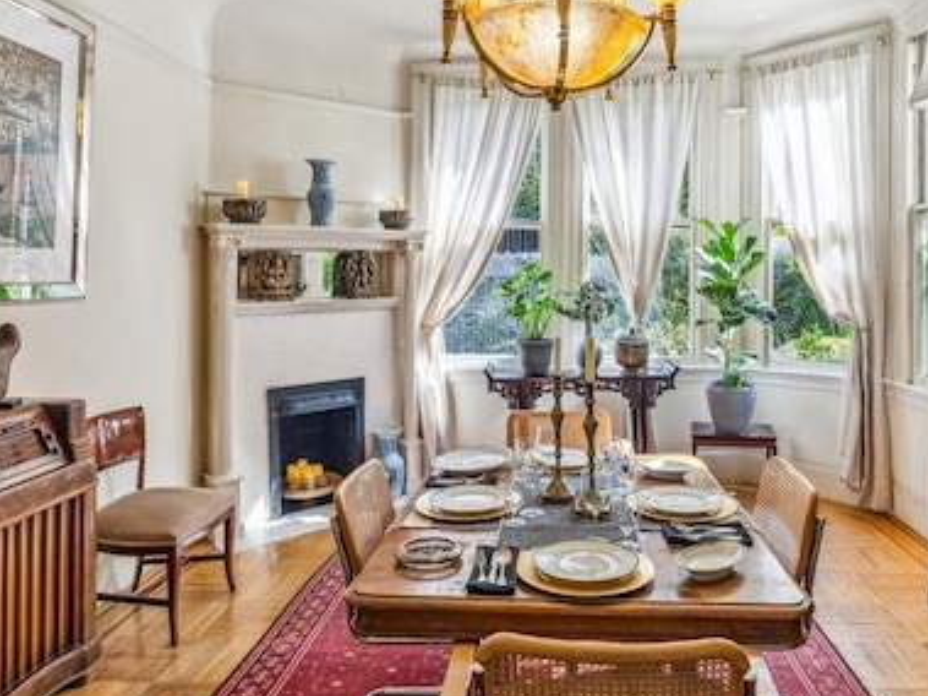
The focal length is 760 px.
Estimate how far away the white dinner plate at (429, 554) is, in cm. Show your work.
Opposite edges: (395, 555), (462, 549)
Real size: about 15.9 cm
Size in the image = sqrt((462 - 395)^2 + (555 - 549)^2) = 67 px
Distance from the camera = focal length * real size / size in the image = 760 * 15.9 / 67 = 180.4 cm
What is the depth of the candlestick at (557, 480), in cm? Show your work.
Opposite edges: (559, 372), (558, 503)
Real size: about 38.2 cm
Size in the image = sqrt((559 - 558)^2 + (503 - 372)^2) = 131 px
Distance from the camera = focal length * real size / size in the image = 760 * 38.2 / 131 = 221.6 cm
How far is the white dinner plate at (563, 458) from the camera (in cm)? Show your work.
Opposite edges: (531, 455), (587, 463)
Real size: about 19.1 cm
Size in the image = sqrt((587 - 531)^2 + (463 - 455)^2) = 57 px
Distance from the camera = focal length * real size / size in the image = 760 * 19.1 / 57 = 254.7 cm
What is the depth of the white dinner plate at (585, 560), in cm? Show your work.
Opposite edges: (533, 563), (638, 563)
Real size: about 23.9 cm
Size in the image = 638 - 533 = 105 px
Distance from the camera = focal length * real size / size in the image = 760 * 23.9 / 105 = 173.0 cm
